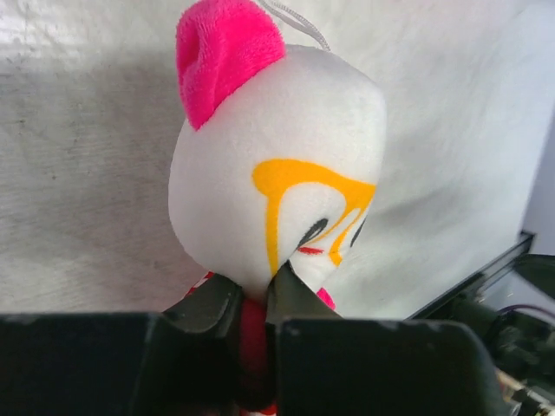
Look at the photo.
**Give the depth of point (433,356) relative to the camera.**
3.1 centimeters

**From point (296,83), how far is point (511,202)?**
59.2 centimeters

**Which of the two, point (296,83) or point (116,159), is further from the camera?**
point (116,159)

